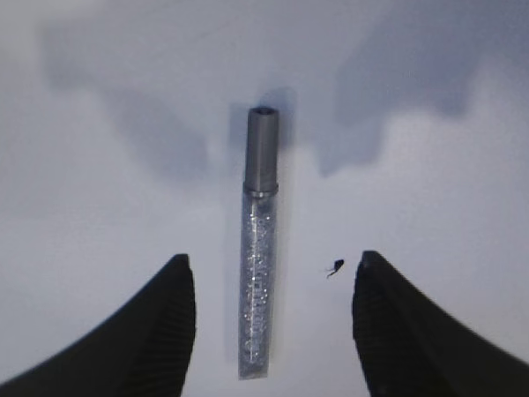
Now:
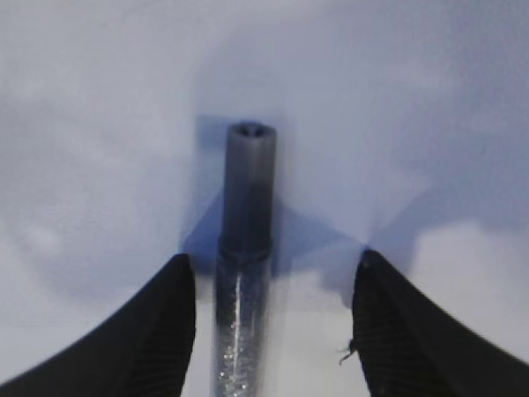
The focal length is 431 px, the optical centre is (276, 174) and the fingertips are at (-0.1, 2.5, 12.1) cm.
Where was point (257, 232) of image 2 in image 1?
[267, 176]
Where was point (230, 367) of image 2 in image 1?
[251, 271]
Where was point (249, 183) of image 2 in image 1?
[261, 144]
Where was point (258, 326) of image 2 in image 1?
[270, 242]
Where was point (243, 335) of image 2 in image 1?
[259, 247]
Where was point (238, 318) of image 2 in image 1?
[255, 235]
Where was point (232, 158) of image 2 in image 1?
[251, 128]
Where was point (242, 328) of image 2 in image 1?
[258, 242]
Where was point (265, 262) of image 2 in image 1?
[274, 198]
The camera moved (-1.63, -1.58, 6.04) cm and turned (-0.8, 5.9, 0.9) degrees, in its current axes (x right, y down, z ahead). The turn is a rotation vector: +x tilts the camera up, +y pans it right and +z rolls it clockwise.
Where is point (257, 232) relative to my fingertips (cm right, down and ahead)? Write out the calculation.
Same point in image 1: (267, 176)
Lens distortion: small
With the camera's turn undone = (267, 176) rotated by (0.8, -5.9, -0.9) degrees = (222, 170)
Disparity in y = 170 - 232 = -62 px
Pixels from centre = 170 - 174 = -4 px
Depth = (focal length · move down - pixels from centre · move ahead) / disparity = (431 · (-1.58) - (-4) · 6.04) / (-62) = (-680.98 - (-24.16)) / (-62) = -656.82 / (-62) = 10.6 cm
Right of the camera = (x - centre x) · depth / focal length = (257 - 276) · 10.6 / 431 = -0.5 cm
Down from the camera = (y - centre y) · depth / focal length = (232 - 174) · 10.6 / 431 = 1.4 cm
Offset = (right, down, depth) - fingertips = (-0.5, 1.4, 10.6) - (-0.1, 2.5, 12.1) = (-0.4, -1.1, -1.5) cm
Between the fingers? maybe
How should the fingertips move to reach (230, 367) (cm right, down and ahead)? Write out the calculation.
Same point in image 1: (251, 271)
Lens distortion: small
With the camera's turn undone = (251, 271) rotated by (0.8, -5.9, -0.9) degrees = (208, 266)
Disparity in y = 266 - 367 = -101 px
Pixels from centre = 266 - 174 = 92 px
Depth = (focal length · move down - pixels from centre · move ahead) / disparity = (431 · (-1.58) - 92 · 6.04) / (-101) = (-680.98 - 555.68) / (-101) = -1236.66 / (-101) = 12.2 cm
Right of the camera = (x - centre x) · depth / focal length = (230 - 276) · 12.2 / 431 = -1.3 cm
Down from the camera = (y - centre y) · depth / focal length = (367 - 174) · 12.2 / 431 = 5.5 cm
Offset = (right, down, depth) - fingertips = (-1.3, 5.5, 12.2) - (-0.1, 2.5, 12.1) = (-1.2, 3.0, 0.1) cm
Between the fingers? no
